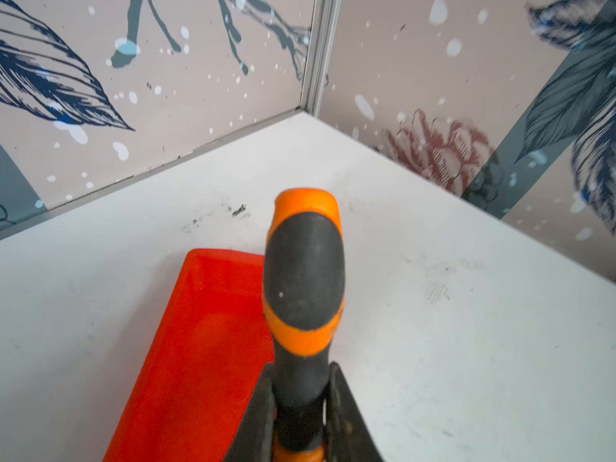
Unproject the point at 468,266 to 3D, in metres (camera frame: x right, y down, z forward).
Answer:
(0.238, 0.049, 0.396)

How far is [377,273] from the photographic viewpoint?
0.356 m

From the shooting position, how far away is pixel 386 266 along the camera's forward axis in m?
0.367

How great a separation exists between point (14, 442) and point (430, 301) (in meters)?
0.412

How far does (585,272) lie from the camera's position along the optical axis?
0.438 meters

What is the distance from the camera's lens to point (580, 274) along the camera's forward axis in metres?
0.433

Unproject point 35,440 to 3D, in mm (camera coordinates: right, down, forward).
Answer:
(-206, 148, 192)

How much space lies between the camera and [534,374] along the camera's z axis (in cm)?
30.6

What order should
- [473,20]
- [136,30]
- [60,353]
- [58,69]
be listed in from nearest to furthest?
1. [60,353]
2. [58,69]
3. [136,30]
4. [473,20]

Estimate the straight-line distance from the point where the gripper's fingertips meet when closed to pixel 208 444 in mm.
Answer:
174

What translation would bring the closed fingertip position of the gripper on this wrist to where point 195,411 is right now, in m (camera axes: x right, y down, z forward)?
(-0.091, 0.093, 0.124)

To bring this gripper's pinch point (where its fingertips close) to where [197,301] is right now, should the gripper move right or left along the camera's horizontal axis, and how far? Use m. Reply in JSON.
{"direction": "left", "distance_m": 0.113}

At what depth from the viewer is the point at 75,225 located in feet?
1.024

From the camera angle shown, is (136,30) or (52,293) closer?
(52,293)

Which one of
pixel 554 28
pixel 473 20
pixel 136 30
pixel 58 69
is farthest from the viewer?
pixel 473 20

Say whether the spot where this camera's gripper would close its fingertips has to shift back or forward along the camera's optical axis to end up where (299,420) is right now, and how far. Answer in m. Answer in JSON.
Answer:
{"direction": "back", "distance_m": 0.025}

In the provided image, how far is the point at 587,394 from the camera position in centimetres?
30.4

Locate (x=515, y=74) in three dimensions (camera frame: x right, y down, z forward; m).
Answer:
(0.339, -0.240, 0.430)

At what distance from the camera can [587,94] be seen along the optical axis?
0.396 m

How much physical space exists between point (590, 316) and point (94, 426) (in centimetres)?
59.1

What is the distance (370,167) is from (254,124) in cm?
27.5

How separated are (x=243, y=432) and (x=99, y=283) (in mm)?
298

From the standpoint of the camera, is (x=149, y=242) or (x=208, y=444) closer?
(x=208, y=444)

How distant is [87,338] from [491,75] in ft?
2.159

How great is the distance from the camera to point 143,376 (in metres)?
0.180

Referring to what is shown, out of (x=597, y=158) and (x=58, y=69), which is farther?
(x=597, y=158)

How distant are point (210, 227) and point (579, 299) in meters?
0.544
